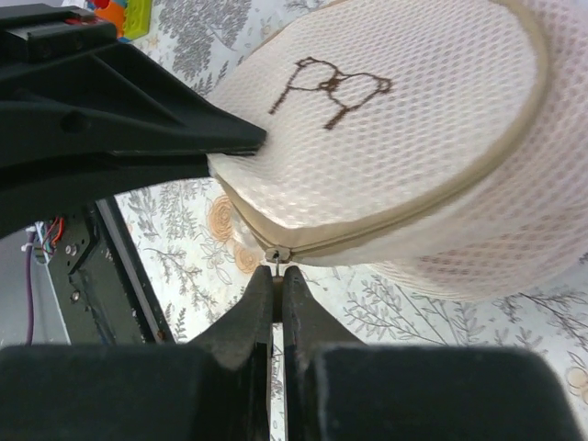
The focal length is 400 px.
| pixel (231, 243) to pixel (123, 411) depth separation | 0.298 m. |
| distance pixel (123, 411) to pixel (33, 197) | 0.134 m. |
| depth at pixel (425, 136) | 0.148 m. |
